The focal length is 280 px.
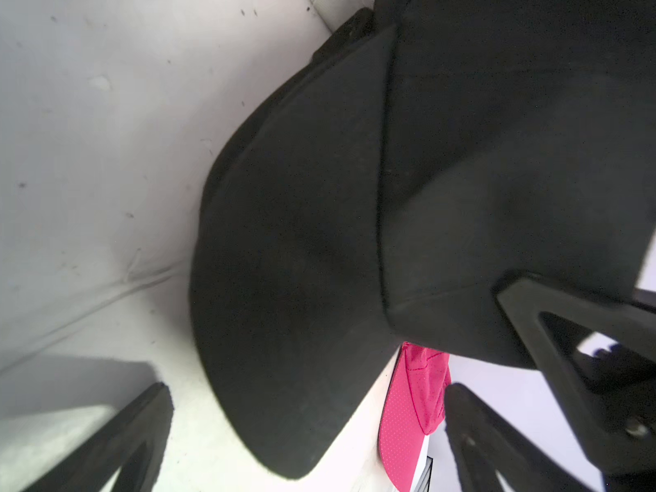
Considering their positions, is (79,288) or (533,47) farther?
(533,47)

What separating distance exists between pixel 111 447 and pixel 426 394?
351mm

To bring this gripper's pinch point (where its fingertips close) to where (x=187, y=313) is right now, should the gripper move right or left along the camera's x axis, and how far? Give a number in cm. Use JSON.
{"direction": "left", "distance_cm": 4.7}

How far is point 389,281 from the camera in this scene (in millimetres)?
134

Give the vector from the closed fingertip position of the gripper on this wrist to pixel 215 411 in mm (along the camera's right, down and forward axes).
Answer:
(-43, 17, 21)

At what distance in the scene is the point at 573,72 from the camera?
3.77 inches

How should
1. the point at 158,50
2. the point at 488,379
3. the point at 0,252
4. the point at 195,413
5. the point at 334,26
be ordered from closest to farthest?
the point at 0,252 < the point at 158,50 < the point at 195,413 < the point at 334,26 < the point at 488,379

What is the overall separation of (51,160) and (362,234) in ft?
0.34

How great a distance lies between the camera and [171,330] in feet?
0.32

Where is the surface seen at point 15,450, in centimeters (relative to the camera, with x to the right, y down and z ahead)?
(-7.9, 4.8, 6.5)

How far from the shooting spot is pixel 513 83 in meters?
0.10

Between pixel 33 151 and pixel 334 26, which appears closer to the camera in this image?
pixel 33 151

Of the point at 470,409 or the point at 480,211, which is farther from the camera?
the point at 480,211

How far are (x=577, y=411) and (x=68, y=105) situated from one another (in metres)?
0.20

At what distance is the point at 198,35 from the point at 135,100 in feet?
0.11

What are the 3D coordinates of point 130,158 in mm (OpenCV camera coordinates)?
(-60, -25, 80)

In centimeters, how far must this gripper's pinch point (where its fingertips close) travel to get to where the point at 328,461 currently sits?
15.9

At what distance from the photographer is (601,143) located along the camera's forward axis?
98mm

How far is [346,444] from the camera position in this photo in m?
0.24

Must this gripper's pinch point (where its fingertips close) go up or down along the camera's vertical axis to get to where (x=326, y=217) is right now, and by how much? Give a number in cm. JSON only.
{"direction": "up", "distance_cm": 6.0}

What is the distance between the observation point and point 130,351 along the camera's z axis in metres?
0.09

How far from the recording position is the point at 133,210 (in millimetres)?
82

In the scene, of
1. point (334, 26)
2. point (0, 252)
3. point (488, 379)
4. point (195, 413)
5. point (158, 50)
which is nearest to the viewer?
point (0, 252)

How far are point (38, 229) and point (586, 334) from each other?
0.19 metres

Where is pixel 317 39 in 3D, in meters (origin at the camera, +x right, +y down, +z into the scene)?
(-0.006, -0.106, 0.149)

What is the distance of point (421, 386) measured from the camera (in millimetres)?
344
